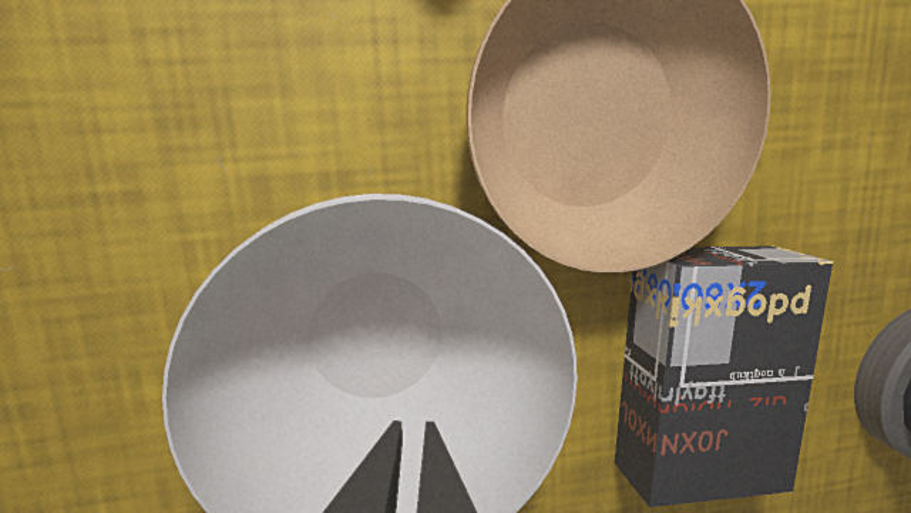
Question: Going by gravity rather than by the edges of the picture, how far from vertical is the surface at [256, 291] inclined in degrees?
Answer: 40

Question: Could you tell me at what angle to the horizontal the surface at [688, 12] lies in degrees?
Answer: 54

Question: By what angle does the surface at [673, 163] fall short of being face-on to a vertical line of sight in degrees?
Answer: 39

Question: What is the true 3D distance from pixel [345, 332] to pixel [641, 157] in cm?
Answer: 16.0

